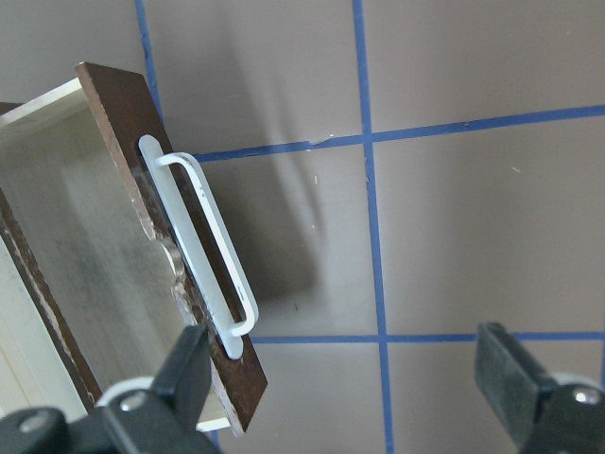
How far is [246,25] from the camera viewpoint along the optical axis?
1.569ft

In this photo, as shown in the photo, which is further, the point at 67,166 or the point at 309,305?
the point at 309,305

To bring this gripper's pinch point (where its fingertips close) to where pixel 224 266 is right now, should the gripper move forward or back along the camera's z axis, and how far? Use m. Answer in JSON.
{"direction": "forward", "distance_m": 0.236}

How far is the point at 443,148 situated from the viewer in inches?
18.34

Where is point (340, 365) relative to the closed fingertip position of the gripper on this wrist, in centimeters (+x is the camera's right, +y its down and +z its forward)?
(2.7, 13.8, 39.7)

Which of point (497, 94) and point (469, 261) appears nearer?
point (497, 94)

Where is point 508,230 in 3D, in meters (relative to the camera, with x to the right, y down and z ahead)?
(0.211, 0.006, 0.473)

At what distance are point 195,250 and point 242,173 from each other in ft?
0.57

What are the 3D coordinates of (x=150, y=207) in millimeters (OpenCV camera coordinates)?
(-123, -13, 340)

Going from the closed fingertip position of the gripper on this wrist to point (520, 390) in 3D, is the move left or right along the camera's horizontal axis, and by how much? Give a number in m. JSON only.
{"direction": "right", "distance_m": 0.043}

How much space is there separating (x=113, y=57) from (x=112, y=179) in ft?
0.66

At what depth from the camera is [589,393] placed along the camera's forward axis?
3.92 inches

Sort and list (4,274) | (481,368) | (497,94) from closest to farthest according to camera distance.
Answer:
(481,368), (4,274), (497,94)

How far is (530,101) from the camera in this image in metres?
0.44

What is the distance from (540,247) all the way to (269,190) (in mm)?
303

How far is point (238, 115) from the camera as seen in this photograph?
505mm

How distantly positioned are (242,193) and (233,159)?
0.136ft

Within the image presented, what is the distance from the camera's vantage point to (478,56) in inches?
17.22

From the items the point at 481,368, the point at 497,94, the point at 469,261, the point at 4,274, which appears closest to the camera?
the point at 481,368

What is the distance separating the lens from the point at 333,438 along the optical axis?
586mm

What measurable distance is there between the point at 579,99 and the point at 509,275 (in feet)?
0.62

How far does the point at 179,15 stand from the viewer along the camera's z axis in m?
0.49

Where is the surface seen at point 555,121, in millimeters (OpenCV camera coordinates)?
(242, -102, 437)

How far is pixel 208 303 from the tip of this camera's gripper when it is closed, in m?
0.23

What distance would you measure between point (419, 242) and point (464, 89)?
0.550 ft

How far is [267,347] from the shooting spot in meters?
0.57

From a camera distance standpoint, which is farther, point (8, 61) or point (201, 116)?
point (8, 61)
